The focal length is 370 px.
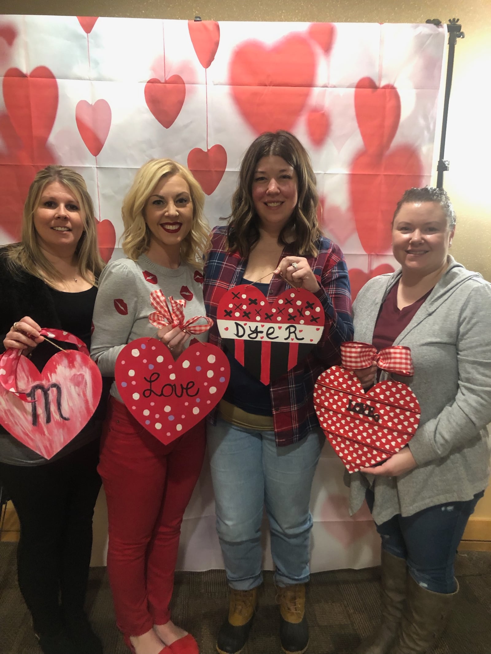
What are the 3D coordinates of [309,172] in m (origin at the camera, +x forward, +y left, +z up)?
(1.12, -0.19, 0.47)

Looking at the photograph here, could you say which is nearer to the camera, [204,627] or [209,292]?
[209,292]

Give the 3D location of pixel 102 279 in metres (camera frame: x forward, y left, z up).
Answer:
(1.06, 0.41, 0.14)

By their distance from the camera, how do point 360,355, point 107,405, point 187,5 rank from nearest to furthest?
point 360,355 < point 107,405 < point 187,5

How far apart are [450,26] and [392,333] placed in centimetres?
121

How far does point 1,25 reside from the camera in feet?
4.21

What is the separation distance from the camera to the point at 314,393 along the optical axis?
1054 mm

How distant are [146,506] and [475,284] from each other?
3.59 ft

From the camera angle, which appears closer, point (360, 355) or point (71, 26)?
point (360, 355)

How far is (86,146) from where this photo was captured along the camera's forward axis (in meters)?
1.35

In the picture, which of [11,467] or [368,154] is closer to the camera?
[11,467]

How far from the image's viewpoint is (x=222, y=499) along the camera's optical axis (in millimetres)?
1165

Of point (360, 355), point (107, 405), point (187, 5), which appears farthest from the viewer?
point (187, 5)

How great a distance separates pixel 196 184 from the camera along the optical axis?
1.12 metres

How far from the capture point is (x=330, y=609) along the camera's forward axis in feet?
4.59

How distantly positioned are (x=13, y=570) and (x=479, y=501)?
2.07 meters

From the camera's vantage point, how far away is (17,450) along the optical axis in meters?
1.01

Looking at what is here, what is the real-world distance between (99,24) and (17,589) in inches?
83.8

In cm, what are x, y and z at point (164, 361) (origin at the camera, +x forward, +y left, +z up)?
(98, 21, -9)

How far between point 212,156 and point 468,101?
3.27 feet

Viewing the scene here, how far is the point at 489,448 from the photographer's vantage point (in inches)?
40.7

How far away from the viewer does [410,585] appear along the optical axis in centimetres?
109

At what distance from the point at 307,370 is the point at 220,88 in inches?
41.4
